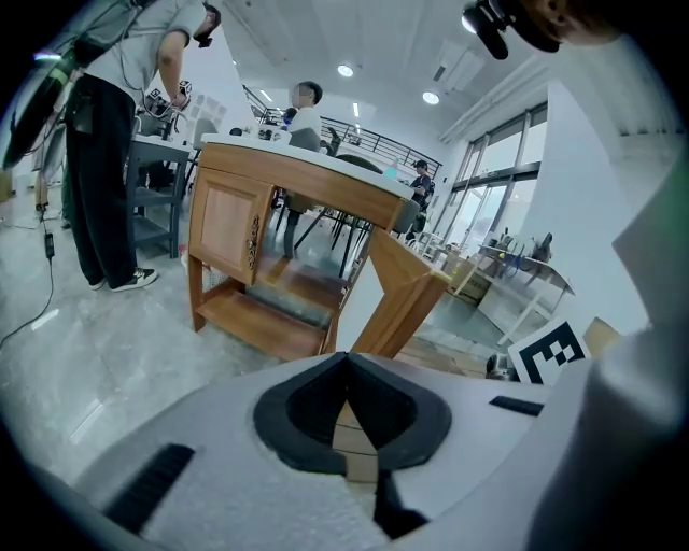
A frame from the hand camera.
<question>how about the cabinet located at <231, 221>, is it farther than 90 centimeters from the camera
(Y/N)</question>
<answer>N</answer>
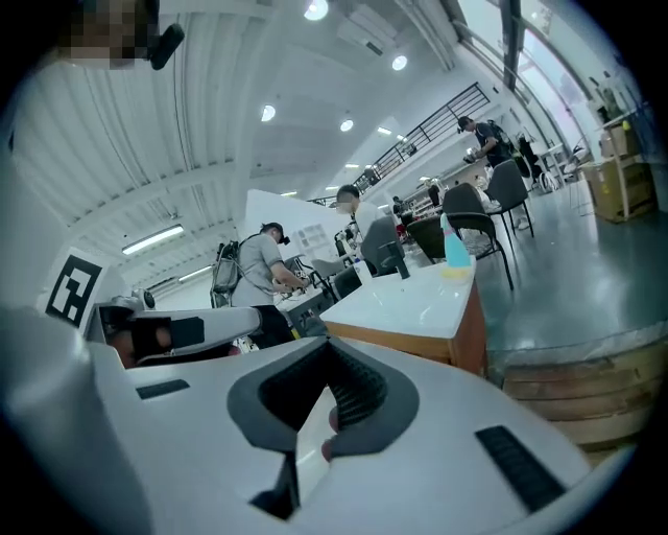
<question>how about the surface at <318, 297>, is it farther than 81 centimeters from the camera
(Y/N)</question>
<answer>Y</answer>
